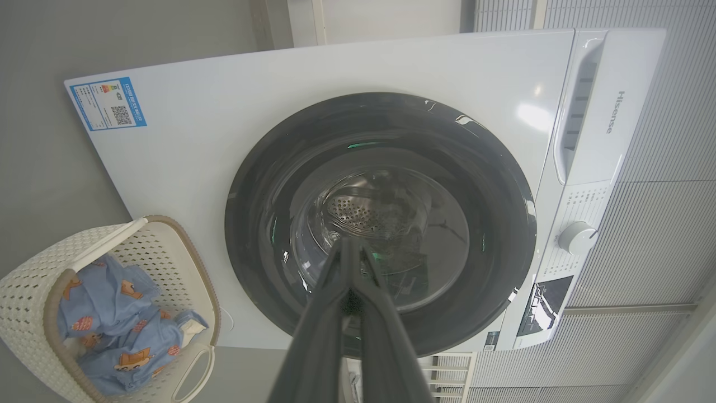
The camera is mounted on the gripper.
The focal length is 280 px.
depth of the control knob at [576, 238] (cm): 43.0
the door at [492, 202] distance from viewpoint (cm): 38.4
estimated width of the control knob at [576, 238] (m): 0.051
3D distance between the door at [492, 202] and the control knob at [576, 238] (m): 0.174
